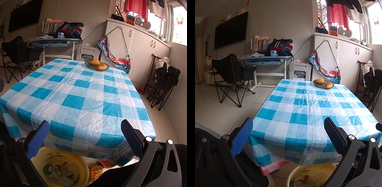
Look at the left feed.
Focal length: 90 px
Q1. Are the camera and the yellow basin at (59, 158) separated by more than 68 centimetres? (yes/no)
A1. no

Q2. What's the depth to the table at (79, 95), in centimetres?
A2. About 26.8 centimetres.

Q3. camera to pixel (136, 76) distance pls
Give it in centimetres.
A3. Its depth is about 136.7 centimetres.

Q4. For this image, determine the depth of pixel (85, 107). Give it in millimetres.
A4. Its depth is about 228 millimetres.

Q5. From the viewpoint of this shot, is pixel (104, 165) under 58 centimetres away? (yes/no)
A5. yes

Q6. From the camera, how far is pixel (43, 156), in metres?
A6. Roughly 0.245 metres from the viewpoint.

